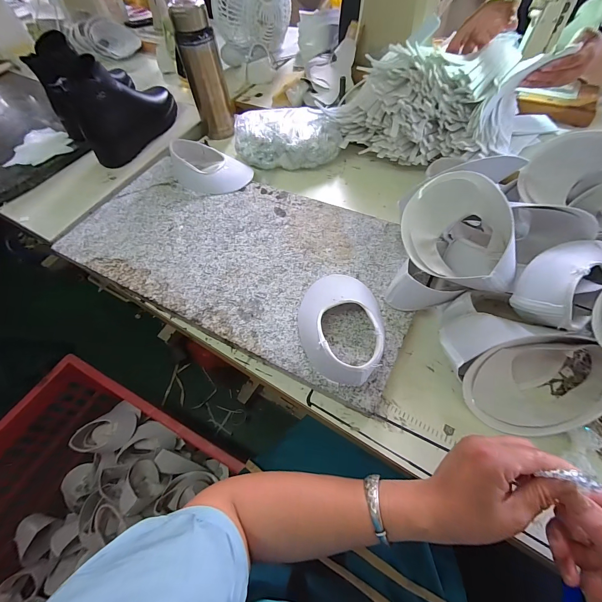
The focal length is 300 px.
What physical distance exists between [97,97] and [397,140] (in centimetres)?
57.3

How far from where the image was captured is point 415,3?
66.4 cm

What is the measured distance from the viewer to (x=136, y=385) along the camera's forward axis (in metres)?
1.783

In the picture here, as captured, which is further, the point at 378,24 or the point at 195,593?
the point at 378,24

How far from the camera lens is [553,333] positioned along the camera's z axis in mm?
311

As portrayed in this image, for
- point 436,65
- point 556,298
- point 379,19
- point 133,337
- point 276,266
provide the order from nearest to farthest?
point 556,298 → point 276,266 → point 436,65 → point 379,19 → point 133,337

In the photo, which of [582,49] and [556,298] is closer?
[556,298]

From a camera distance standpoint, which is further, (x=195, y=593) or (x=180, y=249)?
(x=180, y=249)

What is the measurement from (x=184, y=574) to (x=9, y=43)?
1495 mm

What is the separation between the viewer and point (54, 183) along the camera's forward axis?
2.117ft

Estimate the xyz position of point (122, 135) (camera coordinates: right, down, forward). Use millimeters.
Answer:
(-397, -368, 670)

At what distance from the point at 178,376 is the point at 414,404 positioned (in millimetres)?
1013

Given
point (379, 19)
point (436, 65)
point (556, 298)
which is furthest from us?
point (379, 19)

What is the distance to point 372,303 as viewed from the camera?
1.297 feet

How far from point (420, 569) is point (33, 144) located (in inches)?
42.97

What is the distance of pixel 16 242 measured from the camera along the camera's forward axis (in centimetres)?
144.7

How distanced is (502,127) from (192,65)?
612mm

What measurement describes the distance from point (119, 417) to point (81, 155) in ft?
2.238

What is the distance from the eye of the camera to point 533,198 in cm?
41.1

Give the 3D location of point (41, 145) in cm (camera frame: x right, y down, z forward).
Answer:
(-58.2, -34.8, 67.5)

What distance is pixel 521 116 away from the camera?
60.1 cm

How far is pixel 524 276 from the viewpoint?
13.11 inches

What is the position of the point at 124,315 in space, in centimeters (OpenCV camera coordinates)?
(-100.7, 8.2, 172.1)
